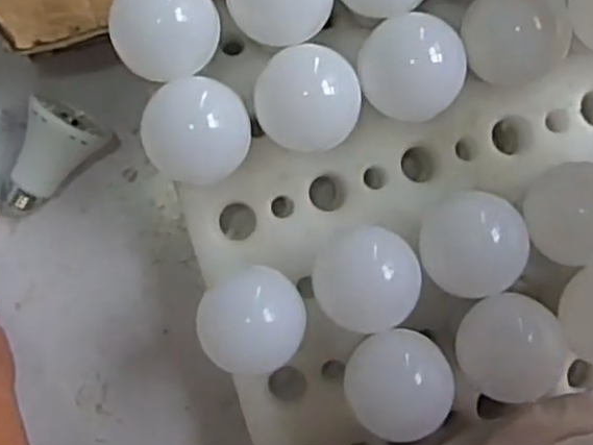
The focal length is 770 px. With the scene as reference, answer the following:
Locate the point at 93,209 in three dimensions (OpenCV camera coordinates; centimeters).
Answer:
(-16.0, -1.0, 60.9)

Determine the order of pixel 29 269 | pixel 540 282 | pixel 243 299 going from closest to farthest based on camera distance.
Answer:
pixel 243 299 < pixel 540 282 < pixel 29 269

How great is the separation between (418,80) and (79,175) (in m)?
0.286

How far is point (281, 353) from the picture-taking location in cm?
47.3

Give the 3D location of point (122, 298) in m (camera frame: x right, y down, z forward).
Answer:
(-0.136, 0.060, 0.608)

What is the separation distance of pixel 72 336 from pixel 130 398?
0.221 feet

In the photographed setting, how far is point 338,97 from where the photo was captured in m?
0.468

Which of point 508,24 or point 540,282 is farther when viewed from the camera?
point 540,282

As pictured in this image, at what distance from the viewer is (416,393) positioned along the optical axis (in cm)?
46.9

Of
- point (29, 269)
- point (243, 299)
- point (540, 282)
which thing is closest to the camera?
point (243, 299)

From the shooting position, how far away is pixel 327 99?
466 millimetres

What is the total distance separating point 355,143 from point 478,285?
0.134 meters

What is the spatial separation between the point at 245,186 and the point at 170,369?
0.564ft

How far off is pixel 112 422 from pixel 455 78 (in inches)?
14.62

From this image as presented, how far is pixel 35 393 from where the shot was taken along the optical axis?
59.9 centimetres

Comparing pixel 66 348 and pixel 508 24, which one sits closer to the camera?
pixel 508 24

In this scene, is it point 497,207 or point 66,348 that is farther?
point 66,348

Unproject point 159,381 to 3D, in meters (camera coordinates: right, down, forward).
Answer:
(-0.108, 0.126, 0.614)

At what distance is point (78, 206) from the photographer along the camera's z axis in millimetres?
607

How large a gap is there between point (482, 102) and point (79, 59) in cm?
31.7

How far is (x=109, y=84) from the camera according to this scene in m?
0.620

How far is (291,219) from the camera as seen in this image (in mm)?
547

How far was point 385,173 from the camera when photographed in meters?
0.555
